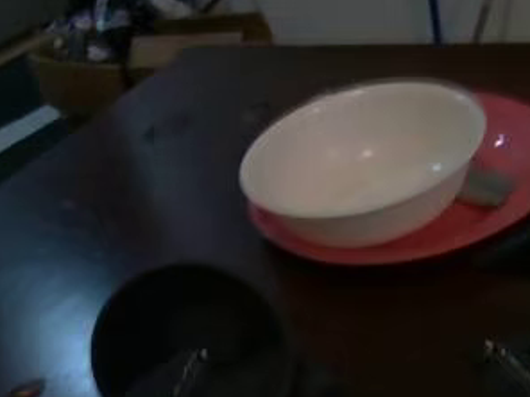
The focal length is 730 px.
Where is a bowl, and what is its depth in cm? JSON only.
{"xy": [369, 160], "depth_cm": 49.7}
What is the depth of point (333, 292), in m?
0.427
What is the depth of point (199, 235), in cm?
51.8
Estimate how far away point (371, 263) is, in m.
0.417
